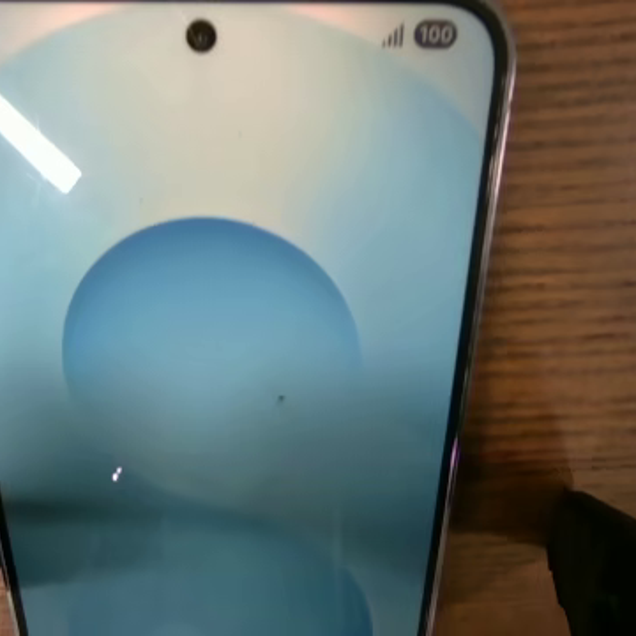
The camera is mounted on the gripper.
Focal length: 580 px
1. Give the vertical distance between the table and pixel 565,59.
Its height is 0.0 cm.
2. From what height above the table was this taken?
The camera is at 8.2 cm.
